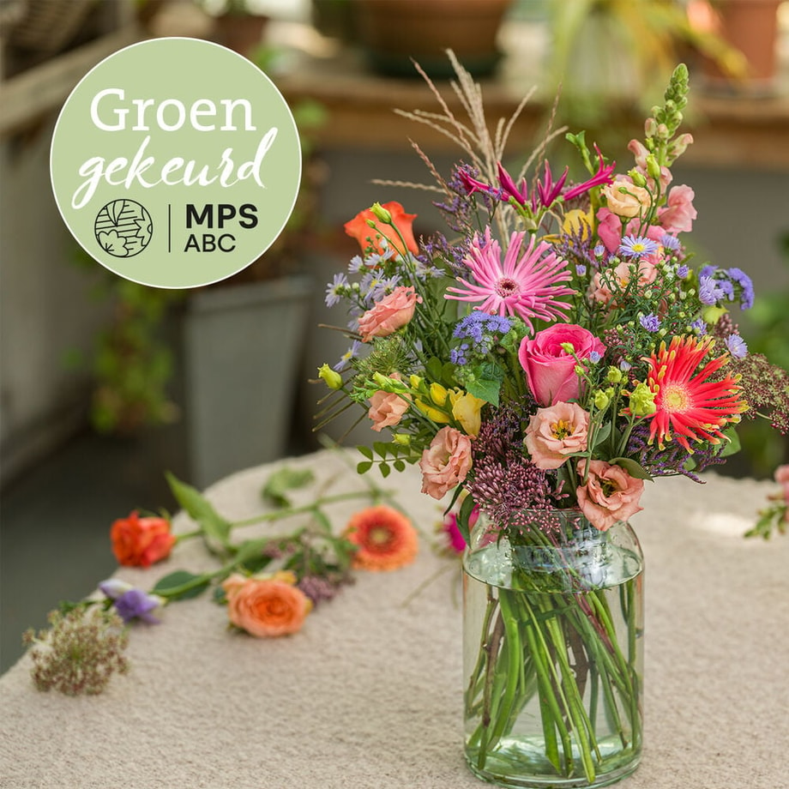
Relative to the camera, the grey metal planter at (241, 374) is deeper than the pink gerbera daisy at (514, 279) by 2.14 m.
The terracotta pot at (241, 32) lies at roughly 3.93 m from the camera.
Comparing the spot at pixel (682, 502) with the red-orange gerbera daisy at (691, 393), the object at greater depth is the spot at pixel (682, 502).
The camera is separated from the spot at pixel (636, 325) by 1.63 m.
